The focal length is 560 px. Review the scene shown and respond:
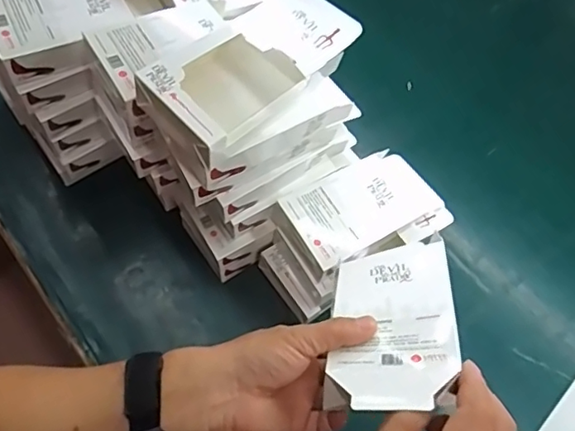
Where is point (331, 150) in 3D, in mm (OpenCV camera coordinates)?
(50, -74, 628)

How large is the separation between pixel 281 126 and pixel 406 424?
0.898ft

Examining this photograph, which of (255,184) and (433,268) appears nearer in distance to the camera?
(433,268)

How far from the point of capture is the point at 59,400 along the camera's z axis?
380 mm

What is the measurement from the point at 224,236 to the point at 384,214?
0.586 feet

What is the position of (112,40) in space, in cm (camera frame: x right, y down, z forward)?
(-16.9, -17.0, 53.8)

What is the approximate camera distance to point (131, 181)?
773 millimetres

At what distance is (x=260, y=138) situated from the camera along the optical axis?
49.9cm

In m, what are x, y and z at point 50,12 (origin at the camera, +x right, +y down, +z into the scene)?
(-0.242, -0.207, 0.569)

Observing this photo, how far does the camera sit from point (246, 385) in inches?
15.60

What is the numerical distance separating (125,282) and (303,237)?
0.243m

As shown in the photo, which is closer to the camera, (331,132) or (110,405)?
(110,405)

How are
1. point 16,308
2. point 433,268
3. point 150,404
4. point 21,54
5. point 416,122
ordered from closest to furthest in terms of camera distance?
1. point 150,404
2. point 433,268
3. point 21,54
4. point 416,122
5. point 16,308

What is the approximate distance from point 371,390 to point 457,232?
398mm

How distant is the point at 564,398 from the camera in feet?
2.038

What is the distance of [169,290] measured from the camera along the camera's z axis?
686 millimetres

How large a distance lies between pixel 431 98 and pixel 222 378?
577 mm

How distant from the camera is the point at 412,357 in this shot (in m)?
0.397

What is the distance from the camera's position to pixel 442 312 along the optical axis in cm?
42.5

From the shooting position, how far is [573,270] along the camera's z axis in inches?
28.11

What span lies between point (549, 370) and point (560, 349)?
1.24 inches

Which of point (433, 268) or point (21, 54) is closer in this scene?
point (433, 268)

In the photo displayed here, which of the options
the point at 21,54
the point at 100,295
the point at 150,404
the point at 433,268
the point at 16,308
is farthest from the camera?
the point at 16,308
